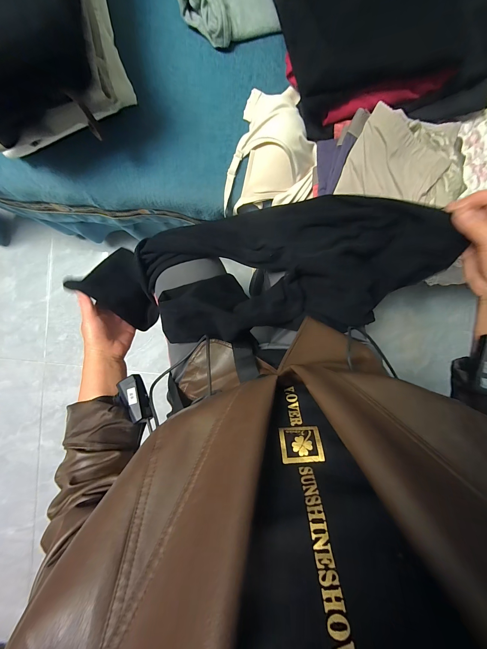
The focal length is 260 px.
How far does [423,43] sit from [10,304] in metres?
1.198

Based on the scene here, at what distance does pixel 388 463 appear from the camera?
0.518 ft

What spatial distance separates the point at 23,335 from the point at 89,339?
0.654m

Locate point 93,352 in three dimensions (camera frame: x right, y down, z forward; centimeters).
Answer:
(-23.8, 4.5, 41.3)

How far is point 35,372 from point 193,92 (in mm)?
930

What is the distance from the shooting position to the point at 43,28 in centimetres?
29.2

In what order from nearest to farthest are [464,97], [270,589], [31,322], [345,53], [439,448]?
[270,589] → [439,448] → [345,53] → [464,97] → [31,322]

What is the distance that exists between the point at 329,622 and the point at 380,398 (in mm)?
141

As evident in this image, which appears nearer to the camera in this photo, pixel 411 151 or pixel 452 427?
pixel 452 427

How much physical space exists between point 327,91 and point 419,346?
826 mm

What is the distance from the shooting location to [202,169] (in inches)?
18.79

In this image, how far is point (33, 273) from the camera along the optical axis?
87.5 cm

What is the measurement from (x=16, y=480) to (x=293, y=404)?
1.132 metres

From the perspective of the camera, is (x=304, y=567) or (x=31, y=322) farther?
(x=31, y=322)

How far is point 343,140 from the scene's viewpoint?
42.2 centimetres

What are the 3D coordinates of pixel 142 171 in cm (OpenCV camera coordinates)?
(-18.8, -28.5, 48.6)

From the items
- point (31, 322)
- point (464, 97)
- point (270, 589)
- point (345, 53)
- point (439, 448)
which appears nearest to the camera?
point (270, 589)

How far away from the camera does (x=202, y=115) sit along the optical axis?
1.513 feet

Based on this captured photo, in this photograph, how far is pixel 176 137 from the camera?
0.464 meters

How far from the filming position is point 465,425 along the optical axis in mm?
181

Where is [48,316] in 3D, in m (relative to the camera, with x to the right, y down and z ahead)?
(-0.655, -0.027, 0.873)

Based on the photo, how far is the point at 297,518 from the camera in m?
0.162

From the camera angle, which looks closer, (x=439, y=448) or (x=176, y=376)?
(x=439, y=448)
